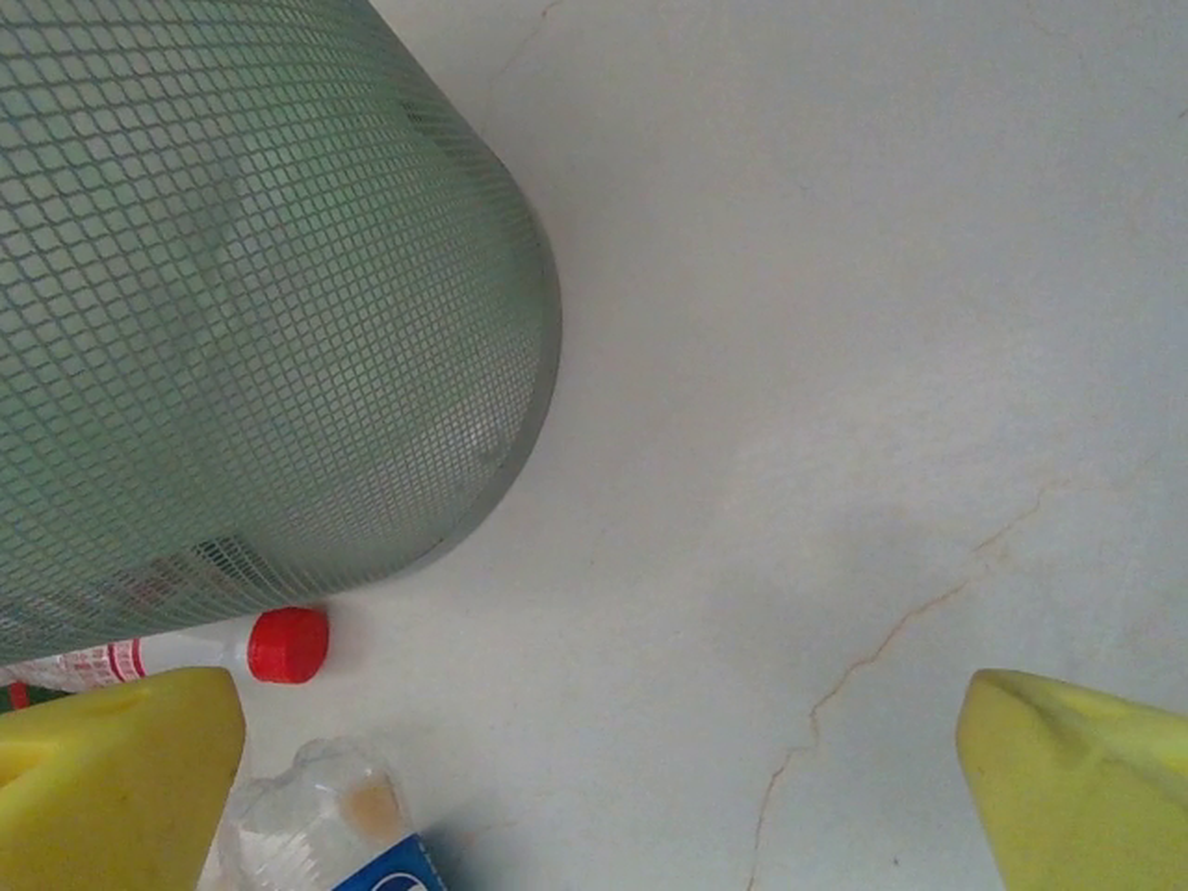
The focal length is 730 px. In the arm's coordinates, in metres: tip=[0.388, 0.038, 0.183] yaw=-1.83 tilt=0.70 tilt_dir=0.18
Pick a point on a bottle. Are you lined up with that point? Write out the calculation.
Bottle: pixel (279, 648)
Where the gripper would land if lowered vertically: (761, 615)
Offset right in the picture ≈ -0.182 m
Offset up in the picture ≈ -0.017 m
Picture right, in the arm's axes = (cos(yaw), sin(yaw)) = (cos(-1.83), sin(-1.83)) = (-0.256, -0.967)
Picture up, in the arm's axes = (-sin(yaw), cos(yaw)) = (0.967, -0.256)
Move = offset right × picture right + offset up × picture up = -0.182 × (-0.256, -0.967) + (-0.017) × (0.967, -0.256) = (0.030, 0.180) m
Target = tip + move = (0.388, 0.038) + (0.030, 0.180) = (0.418, 0.218) m
Length of the move = √(0.030² + 0.180²) = 0.182 m
Lined up (within 0.02 m)? 0.182 ≥ 0.02, so no
